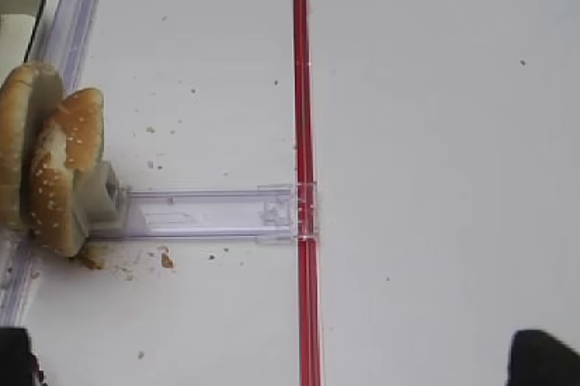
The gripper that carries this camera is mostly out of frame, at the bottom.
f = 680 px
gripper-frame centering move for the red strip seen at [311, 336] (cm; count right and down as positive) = (2, 13)
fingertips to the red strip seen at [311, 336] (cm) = 25
